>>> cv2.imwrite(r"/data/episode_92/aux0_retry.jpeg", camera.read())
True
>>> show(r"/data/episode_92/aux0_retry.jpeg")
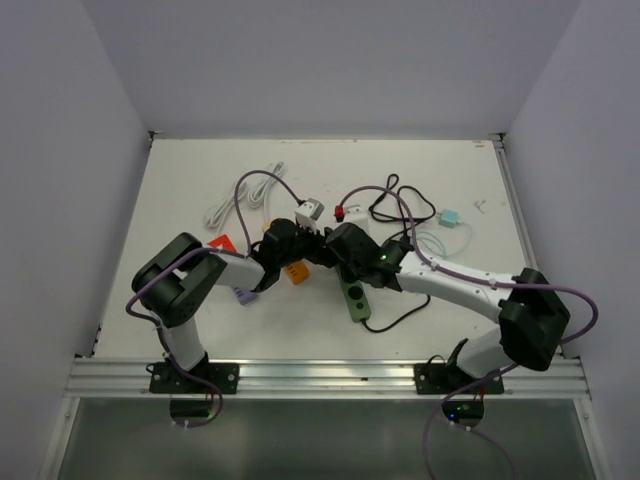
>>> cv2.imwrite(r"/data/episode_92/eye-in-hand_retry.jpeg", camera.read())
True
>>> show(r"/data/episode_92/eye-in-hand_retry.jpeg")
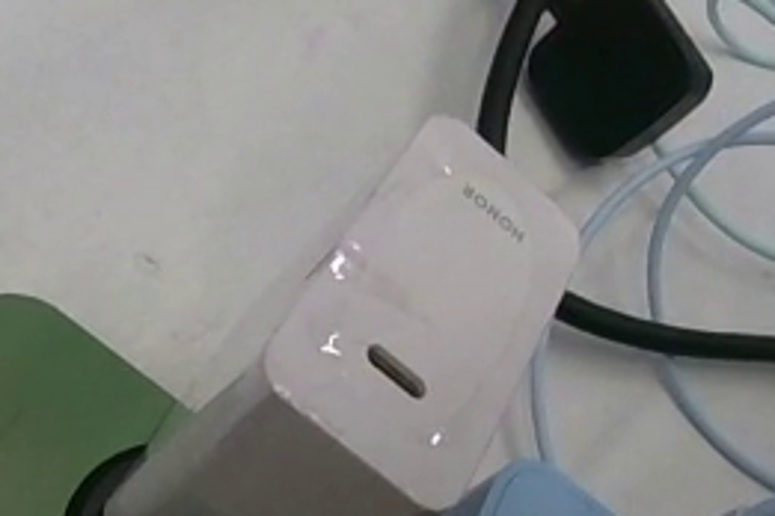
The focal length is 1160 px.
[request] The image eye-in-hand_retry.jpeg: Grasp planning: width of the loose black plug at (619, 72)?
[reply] ~0.038 m
